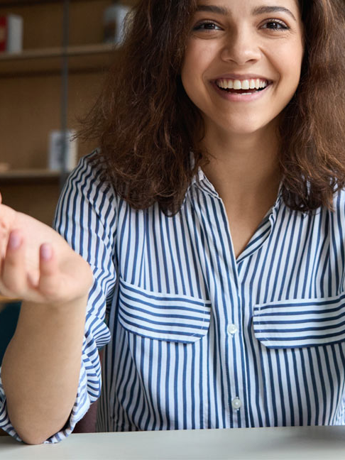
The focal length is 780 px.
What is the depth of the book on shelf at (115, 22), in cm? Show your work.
Edge pixels: (117, 4), (117, 45)
Real span ≈ 18.7 cm
Apparent span = 45 − 4 = 41 px
Distance from the camera = focal length × real span / apparent span = 780 × 18.7 / 41 = 355.8 cm
